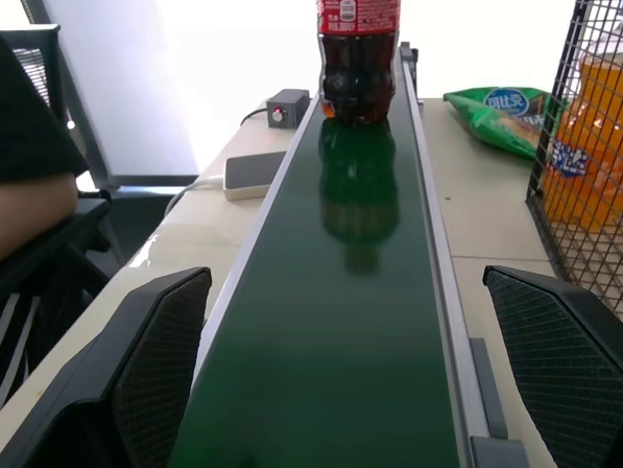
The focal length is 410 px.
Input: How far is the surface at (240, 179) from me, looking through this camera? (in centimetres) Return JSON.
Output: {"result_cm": 39.7}
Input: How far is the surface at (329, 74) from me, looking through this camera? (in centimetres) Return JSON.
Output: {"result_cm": 31.0}
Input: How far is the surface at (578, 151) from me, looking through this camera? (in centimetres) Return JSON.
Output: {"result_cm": 27.4}
